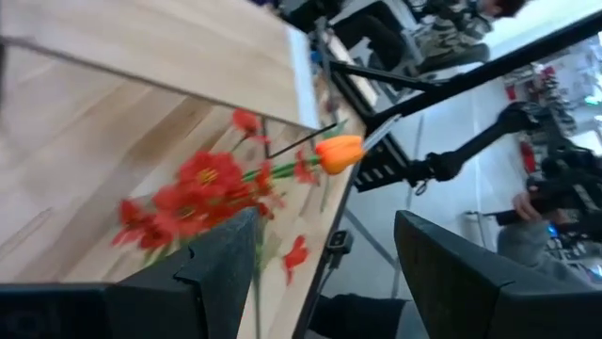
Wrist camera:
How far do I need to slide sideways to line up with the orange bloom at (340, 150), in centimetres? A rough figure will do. It comes to 2 cm to the right.
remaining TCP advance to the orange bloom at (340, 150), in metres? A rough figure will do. The orange bloom at (340, 150) is 0.16 m ahead.
